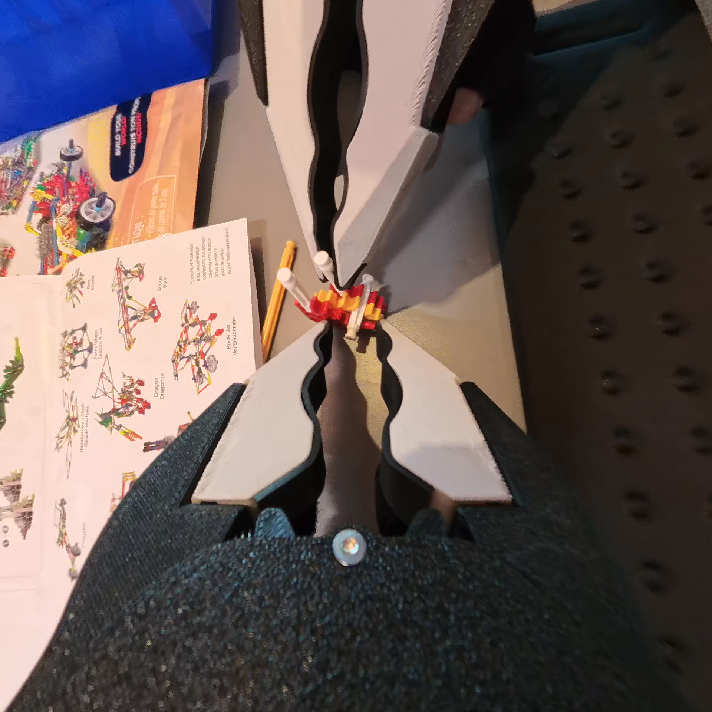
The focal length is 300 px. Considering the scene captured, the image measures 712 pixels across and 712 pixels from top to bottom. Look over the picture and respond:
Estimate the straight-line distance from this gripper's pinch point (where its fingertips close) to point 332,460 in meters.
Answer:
0.07

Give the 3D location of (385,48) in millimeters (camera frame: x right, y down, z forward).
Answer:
(8, -85, 82)

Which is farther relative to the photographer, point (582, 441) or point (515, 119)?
point (515, 119)

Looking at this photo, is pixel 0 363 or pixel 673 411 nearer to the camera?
pixel 673 411

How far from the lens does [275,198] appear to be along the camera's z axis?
0.19m

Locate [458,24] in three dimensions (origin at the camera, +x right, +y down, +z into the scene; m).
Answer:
(0.025, -0.081, 0.073)

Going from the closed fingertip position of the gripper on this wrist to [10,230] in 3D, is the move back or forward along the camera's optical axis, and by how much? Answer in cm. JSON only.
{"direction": "forward", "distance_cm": 8.0}

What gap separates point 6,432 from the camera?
0.18 metres

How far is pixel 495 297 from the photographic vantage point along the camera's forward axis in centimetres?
15.2

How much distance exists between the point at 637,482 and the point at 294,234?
0.20 metres

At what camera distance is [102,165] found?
22.1 centimetres

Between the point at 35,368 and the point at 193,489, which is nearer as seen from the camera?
the point at 193,489

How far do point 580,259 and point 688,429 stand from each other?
7.5cm

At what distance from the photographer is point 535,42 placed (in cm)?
15.5

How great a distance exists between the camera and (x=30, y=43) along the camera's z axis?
0.20m

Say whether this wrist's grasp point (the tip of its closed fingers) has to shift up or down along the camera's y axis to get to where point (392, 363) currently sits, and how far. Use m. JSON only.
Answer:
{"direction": "down", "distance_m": 0.018}

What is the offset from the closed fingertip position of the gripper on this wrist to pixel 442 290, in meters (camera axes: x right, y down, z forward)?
(0.046, -0.019, 0.006)

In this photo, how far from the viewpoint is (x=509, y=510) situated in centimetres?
6.1

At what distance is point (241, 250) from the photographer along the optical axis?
17.3 centimetres

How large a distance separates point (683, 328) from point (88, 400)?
0.942 ft

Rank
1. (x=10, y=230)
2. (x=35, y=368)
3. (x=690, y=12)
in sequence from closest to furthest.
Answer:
(x=690, y=12), (x=35, y=368), (x=10, y=230)

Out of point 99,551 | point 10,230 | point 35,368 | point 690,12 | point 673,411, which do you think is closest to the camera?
point 99,551

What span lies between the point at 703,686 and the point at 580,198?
0.18 m

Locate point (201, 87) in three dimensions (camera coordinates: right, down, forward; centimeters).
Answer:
(-10.6, -18.3, 20.4)

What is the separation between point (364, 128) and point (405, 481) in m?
0.10

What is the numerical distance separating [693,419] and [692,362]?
2.2 centimetres

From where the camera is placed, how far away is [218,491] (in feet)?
0.21
